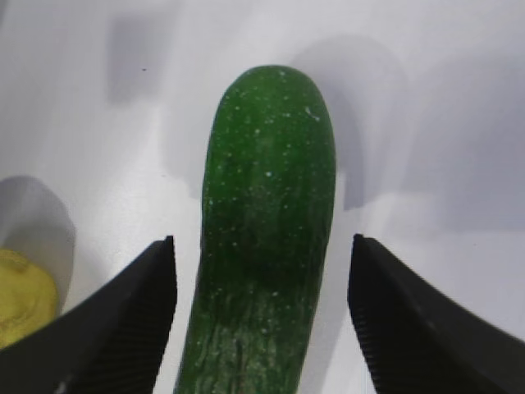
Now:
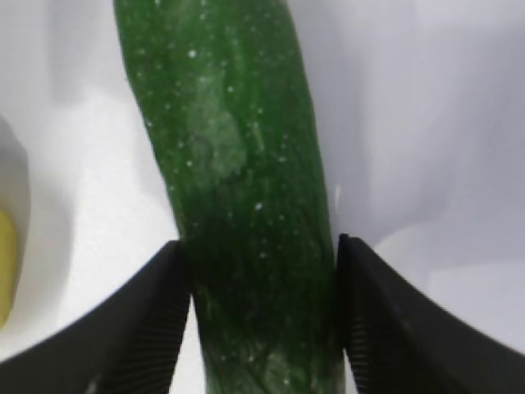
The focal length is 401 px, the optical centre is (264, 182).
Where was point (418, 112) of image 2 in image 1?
[389, 210]
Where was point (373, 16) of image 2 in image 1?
[354, 138]
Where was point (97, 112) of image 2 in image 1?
[136, 198]
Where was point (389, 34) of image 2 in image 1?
[366, 151]
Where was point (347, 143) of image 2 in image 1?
[334, 231]
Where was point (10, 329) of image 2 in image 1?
hidden
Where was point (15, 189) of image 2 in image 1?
[60, 256]
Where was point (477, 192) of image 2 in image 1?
[437, 277]
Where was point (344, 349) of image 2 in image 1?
on the gripper
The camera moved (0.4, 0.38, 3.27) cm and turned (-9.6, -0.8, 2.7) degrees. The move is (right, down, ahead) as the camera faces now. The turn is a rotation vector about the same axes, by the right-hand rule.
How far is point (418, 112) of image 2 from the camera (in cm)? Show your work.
In image 1: (389, 210)
Lens distortion: small
Corrected for the turn = (389, 210) rotated by (9.6, 0.8, -2.7) degrees = (395, 137)
Shift in y = 137 - 112 = 25 px
Pixels from centre = 137 - 182 = -45 px
Depth = (focal length * move down - pixels from centre * move ahead) / shift = (401 * 0.38 - (-45) * 3.27) / 25 = (152.38 - (-147.15)) / 25 = 299.53 / 25 = 12.0 cm
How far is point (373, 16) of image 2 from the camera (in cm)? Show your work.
In image 1: (354, 138)
Lens distortion: small
Corrected for the turn = (354, 138) rotated by (9.6, 0.8, -2.7) degrees = (359, 63)
Shift in y = 63 - 16 = 47 px
Pixels from centre = 63 - 182 = -119 px
Depth = (focal length * move down - pixels from centre * move ahead) / shift = (401 * 0.38 - (-119) * 3.27) / 47 = (152.38 - (-389.13)) / 47 = 541.51 / 47 = 11.5 cm
